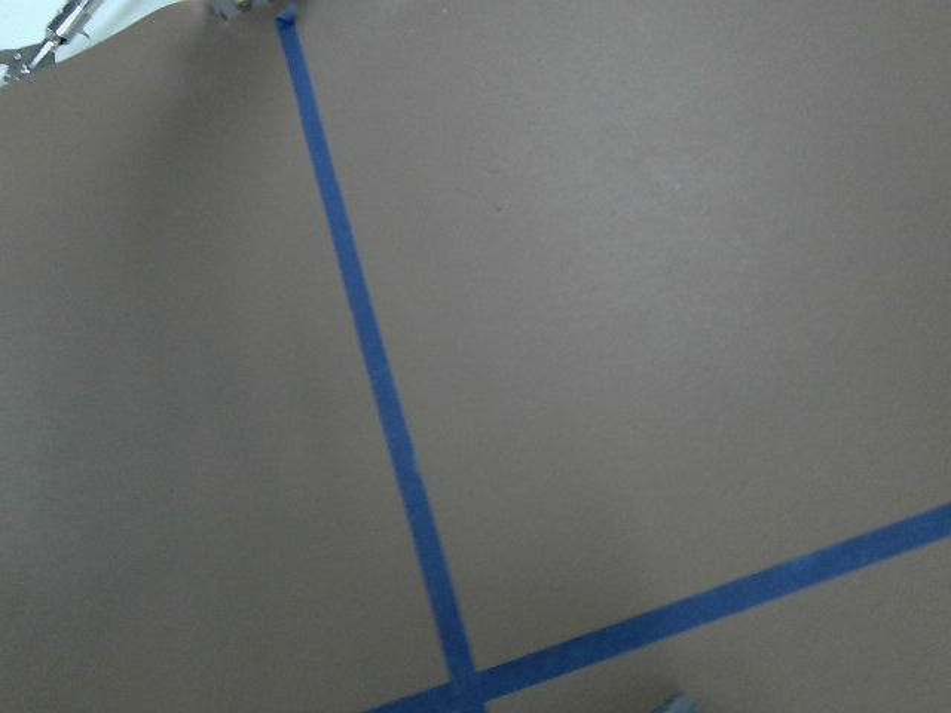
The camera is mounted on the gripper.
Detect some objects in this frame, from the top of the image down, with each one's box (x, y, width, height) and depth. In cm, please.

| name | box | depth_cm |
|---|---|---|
| blue tape | [276, 6, 208, 707] | 25.7 |
| blue tape | [370, 504, 581, 209] | 24.2 |

